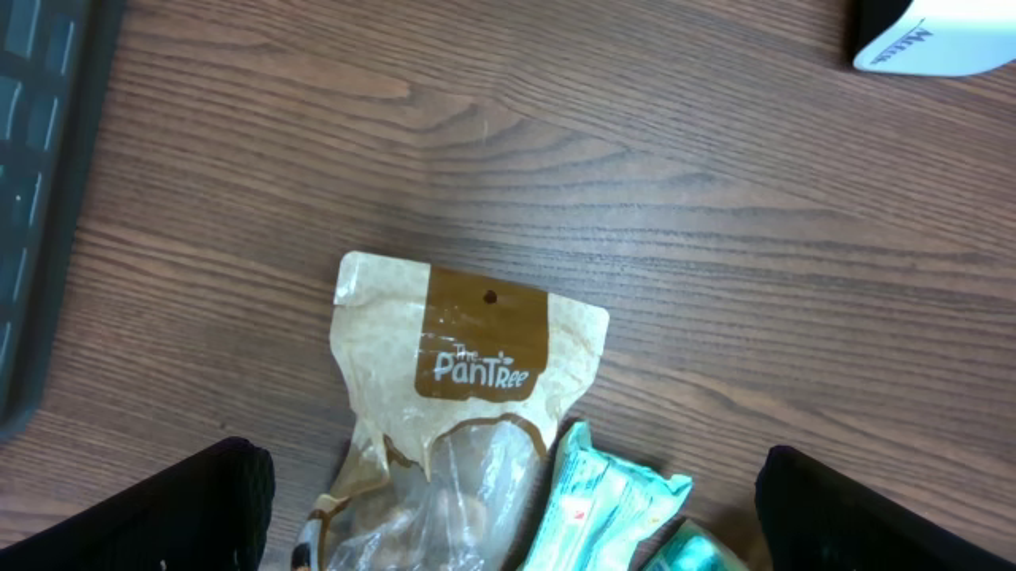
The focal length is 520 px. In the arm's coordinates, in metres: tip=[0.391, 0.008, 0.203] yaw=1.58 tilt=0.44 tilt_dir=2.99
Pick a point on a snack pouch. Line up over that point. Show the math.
Snack pouch: pixel (467, 349)
Spot straight below the gripper: (483, 349)
Error right in the image ≈ -0.008 m
Error up in the image ≈ 0.000 m
Image right, in the arm's axes = (cos(yaw), sin(yaw)) = (cos(1.58), sin(1.58)) = (-0.009, 1.000)
Image up, in the arm's axes = (-sin(yaw), cos(yaw)) = (-1.000, -0.009)
Move = error right · image right + error up · image up = -0.008 · (-0.009, 1.000) + 0.000 · (-1.000, -0.009) = (0.000, -0.008) m
Goal = tip + move = (0.391, 0.008) + (0.000, -0.008) = (0.391, 0.000) m
Length of the move = √(0.000² + (-0.008)²) = 0.008 m
Lined up before moving (within 0.02 m)? 0.008 < 0.02, so yes
